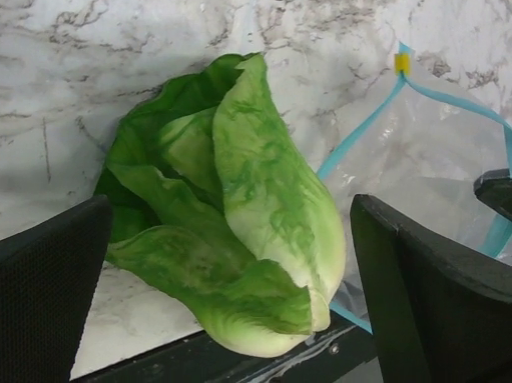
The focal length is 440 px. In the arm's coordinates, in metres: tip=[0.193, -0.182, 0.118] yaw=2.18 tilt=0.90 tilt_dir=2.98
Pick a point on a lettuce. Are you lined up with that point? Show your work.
Lettuce: at (234, 203)
Going straight down, the gripper lands at: (126, 153)
Error right in the image ~ 0.015 m
Error up in the image ~ -0.009 m
Image right, in the arm's axes = (cos(yaw), sin(yaw)) = (cos(2.18), sin(2.18)) = (-0.572, 0.820)
Image up, in the arm's axes = (-sin(yaw), cos(yaw)) = (-0.820, -0.572)
Move = error right * image right + error up * image up = 0.015 * (-0.572, 0.820) + (-0.009) * (-0.820, -0.572) = (-0.001, 0.017) m
Goal = tip + move = (0.193, -0.182) + (-0.001, 0.017) = (0.192, -0.165) m
Length of the move = sqrt((-0.001)**2 + 0.017**2) = 0.017 m
Lined up (within 0.02 m)? 0.017 < 0.02, so yes
